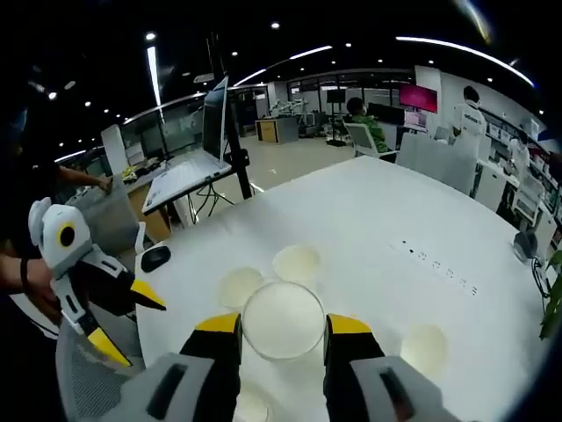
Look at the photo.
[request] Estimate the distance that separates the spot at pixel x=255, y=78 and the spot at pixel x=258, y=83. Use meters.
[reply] 0.198
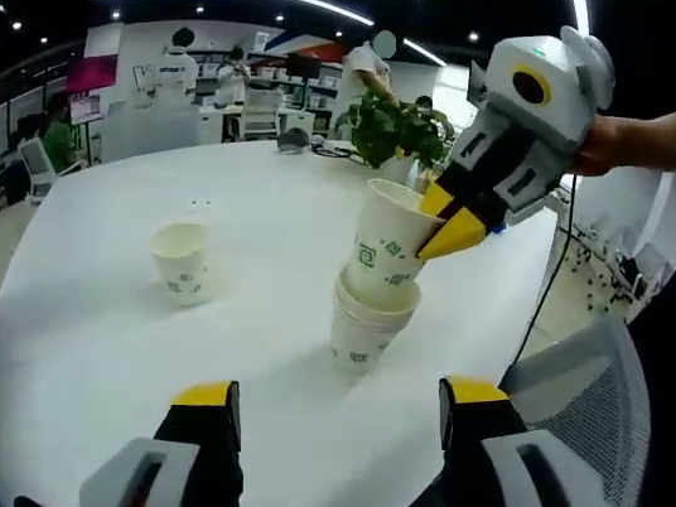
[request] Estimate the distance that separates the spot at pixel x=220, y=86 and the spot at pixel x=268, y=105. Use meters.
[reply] 1.161
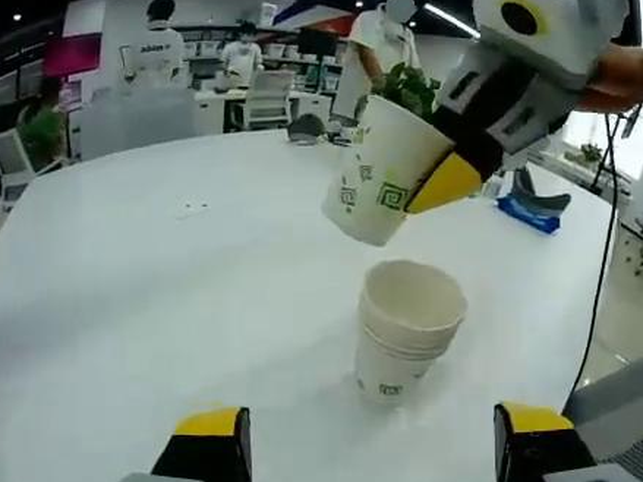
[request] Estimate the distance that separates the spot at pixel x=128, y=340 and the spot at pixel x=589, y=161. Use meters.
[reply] 4.786
